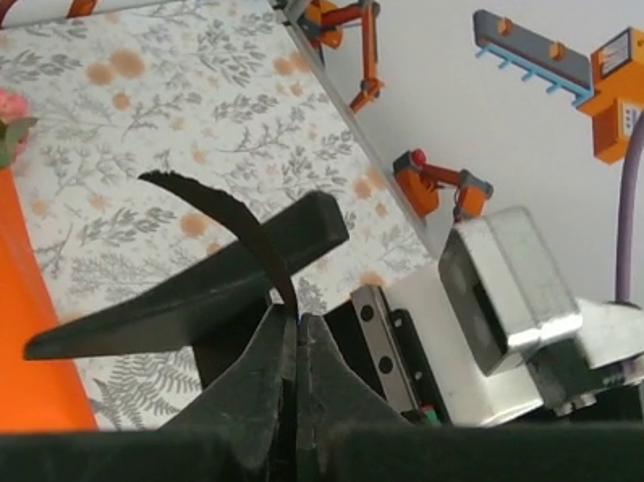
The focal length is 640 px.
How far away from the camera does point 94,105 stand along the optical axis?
68.5 cm

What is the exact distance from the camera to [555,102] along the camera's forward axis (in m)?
0.763

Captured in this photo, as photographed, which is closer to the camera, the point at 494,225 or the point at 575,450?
the point at 575,450

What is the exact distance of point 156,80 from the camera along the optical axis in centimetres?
74.3

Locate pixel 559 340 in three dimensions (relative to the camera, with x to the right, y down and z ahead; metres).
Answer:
(0.067, 0.028, 0.182)

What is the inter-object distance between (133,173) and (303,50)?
353mm

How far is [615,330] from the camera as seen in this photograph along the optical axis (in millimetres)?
181

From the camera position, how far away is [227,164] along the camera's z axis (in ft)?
2.470

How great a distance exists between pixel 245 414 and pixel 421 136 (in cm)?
85.6

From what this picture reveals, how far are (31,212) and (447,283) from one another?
0.506 m

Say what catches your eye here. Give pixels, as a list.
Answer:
- ribbon (212,191)

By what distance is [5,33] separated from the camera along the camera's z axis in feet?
2.165

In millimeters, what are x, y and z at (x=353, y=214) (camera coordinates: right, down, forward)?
(40, -35, 831)

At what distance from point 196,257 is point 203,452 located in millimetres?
656

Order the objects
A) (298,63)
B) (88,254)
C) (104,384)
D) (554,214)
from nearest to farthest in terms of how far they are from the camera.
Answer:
1. (104,384)
2. (88,254)
3. (554,214)
4. (298,63)

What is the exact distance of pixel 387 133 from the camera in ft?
3.108

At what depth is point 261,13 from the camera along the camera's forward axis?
0.887m

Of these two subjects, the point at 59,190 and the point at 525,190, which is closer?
the point at 59,190
